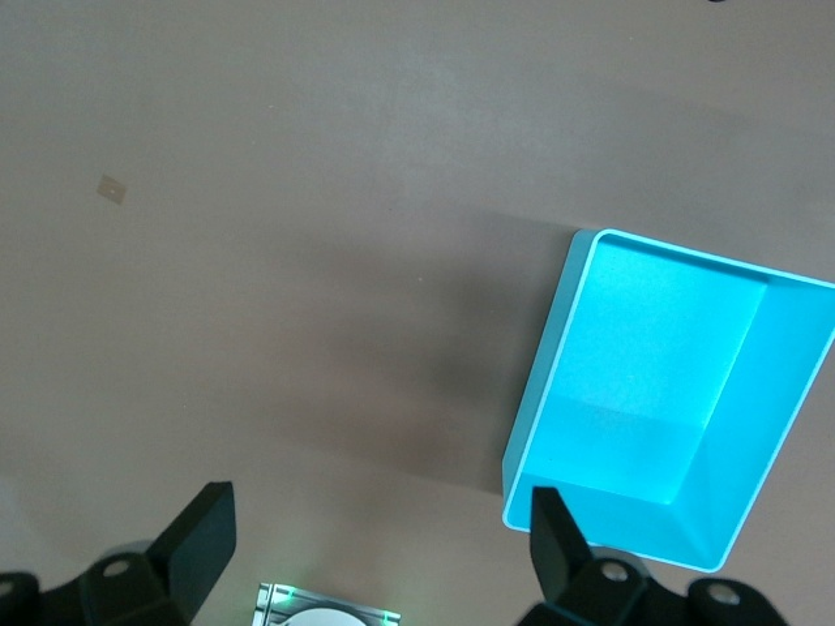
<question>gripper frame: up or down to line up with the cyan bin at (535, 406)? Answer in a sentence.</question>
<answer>In the gripper's frame, pointing straight at the cyan bin at (535, 406) requires the gripper to move down.</answer>
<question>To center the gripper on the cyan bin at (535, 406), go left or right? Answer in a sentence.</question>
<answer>Relative to the gripper, the cyan bin is on the right.</answer>
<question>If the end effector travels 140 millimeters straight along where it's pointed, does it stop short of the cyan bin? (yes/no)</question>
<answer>Yes.</answer>
